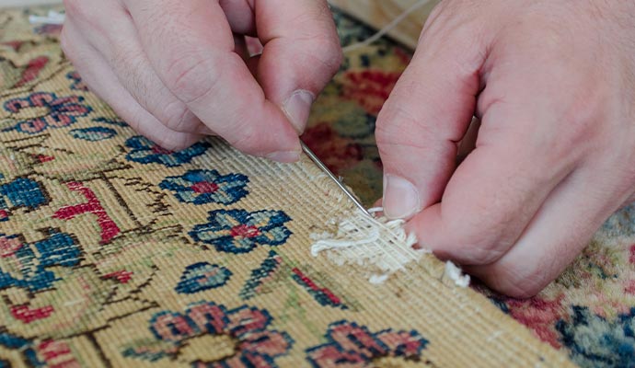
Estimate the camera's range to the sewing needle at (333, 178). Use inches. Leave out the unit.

13.2

